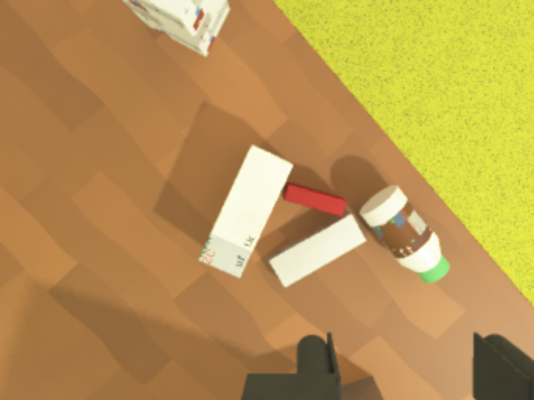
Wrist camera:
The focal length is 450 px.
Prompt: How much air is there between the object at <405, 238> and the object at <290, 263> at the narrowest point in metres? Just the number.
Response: 0.007

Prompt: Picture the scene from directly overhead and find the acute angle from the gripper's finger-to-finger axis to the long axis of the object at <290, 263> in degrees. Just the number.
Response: 29

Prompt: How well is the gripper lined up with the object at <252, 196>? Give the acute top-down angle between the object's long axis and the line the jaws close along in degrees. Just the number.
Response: 64

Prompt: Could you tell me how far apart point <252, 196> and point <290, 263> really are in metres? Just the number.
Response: 0.082

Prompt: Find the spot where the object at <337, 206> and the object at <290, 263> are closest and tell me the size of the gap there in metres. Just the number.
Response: 0.005

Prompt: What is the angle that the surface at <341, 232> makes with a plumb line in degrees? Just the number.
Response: 89

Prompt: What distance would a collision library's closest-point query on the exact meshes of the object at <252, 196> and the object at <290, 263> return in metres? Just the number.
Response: 0.021

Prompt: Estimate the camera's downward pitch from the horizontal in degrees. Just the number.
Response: 83

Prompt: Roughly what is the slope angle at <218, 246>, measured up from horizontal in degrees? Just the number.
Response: 0

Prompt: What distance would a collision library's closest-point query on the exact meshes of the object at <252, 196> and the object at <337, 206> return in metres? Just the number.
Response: 0.005

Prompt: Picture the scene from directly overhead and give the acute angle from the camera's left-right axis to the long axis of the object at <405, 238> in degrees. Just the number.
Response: 50

